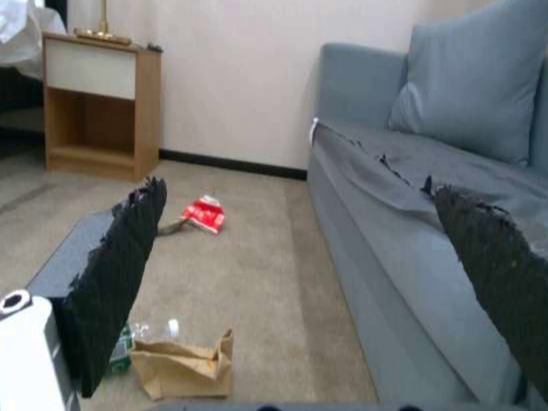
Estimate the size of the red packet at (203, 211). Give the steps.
Real span ≈ 13.8 cm
Opposite edges: (190, 205), (223, 221)
Span in pixels = sqrt((223 - 190)^2 + (221 - 205)^2) = 37 px
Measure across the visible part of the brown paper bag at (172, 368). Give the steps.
Real span ≈ 16.3 cm
Opposite edges: (137, 373), (231, 362)
Span in pixels = sqrt((231 - 137)^2 + (373 - 362)^2) = 95 px
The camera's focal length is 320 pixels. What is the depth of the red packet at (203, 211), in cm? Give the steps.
Distance = focal length * real span / span in pixels = 320 * 13.8 / 37 = 119.4 cm
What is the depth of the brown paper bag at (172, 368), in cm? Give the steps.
Distance = focal length * real span / span in pixels = 320 * 16.3 / 95 = 54.9 cm
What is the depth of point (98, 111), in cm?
166.3
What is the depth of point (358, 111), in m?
1.59
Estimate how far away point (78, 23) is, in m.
1.65
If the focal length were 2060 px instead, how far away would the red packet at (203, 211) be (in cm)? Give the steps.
Distance = focal length * real span / span in pixels = 2060 * 13.8 / 37 = 768.3 cm
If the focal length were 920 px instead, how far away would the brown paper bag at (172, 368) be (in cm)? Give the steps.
Distance = focal length * real span / span in pixels = 920 * 16.3 / 95 = 157.9 cm
